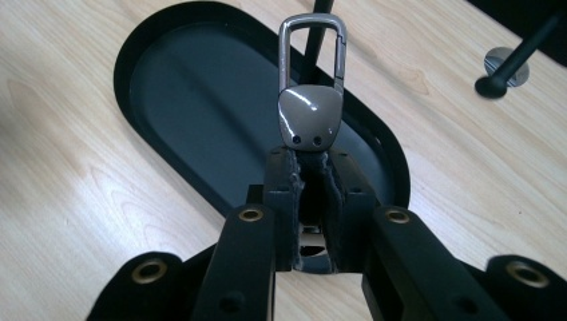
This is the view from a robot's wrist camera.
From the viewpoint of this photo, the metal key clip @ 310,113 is 98 mm away.
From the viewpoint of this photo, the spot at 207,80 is 289 mm away.
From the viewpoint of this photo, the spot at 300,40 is 310 mm away.
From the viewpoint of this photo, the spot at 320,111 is 98 mm away.
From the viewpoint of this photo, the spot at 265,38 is 286 mm away.
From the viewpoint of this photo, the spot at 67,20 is 301 mm away.
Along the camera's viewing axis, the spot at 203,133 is 276 mm out.
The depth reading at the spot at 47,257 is 244 mm.
